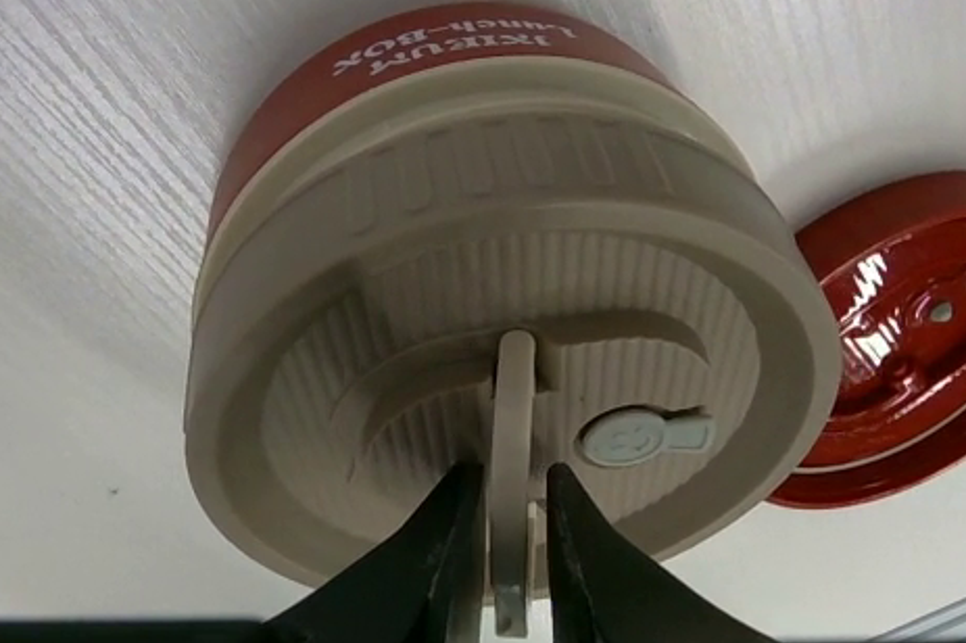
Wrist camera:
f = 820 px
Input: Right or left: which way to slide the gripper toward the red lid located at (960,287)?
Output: right
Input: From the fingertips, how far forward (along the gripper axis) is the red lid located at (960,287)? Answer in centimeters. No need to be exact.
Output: 9
